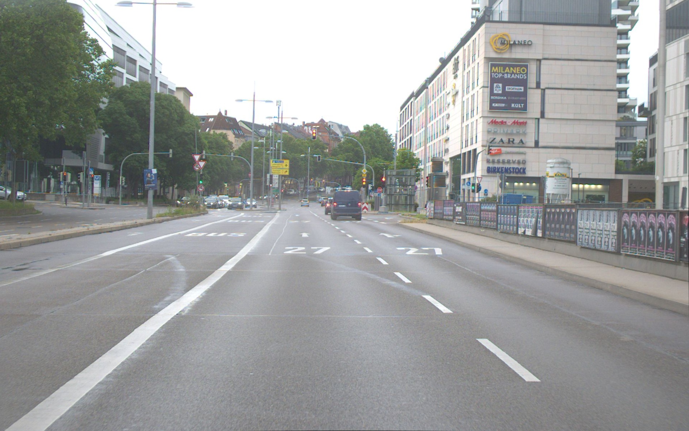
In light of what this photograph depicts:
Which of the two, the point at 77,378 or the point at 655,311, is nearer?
the point at 77,378

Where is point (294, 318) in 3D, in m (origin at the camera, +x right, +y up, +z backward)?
(-0.60, -1.35, -15.70)

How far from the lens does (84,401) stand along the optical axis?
362 inches

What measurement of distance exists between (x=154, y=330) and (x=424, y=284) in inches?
357

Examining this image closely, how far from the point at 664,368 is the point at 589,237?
1802 cm

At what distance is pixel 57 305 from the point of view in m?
17.5

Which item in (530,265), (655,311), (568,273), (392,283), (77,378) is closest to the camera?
(77,378)

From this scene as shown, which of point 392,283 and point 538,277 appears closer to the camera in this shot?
point 392,283

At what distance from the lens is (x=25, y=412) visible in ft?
28.7

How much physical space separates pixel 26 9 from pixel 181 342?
66.5 m

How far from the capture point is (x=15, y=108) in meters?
76.7

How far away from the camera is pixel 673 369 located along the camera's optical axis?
11247 millimetres

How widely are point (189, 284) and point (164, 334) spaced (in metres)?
8.07

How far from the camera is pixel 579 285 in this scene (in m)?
22.7

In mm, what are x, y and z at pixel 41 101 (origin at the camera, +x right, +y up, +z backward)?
(-19369, 6990, -79269)

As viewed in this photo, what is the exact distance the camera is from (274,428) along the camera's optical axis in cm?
818

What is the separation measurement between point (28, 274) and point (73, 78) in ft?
189

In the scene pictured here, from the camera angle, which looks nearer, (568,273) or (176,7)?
(568,273)

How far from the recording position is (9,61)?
7700 cm

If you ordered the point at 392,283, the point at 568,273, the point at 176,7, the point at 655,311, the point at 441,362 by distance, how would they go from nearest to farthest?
the point at 441,362
the point at 655,311
the point at 392,283
the point at 568,273
the point at 176,7

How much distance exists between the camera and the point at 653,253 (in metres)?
23.5

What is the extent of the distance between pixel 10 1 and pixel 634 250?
198 ft

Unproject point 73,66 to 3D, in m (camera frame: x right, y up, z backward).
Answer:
(-17.05, 9.07, -77.97)
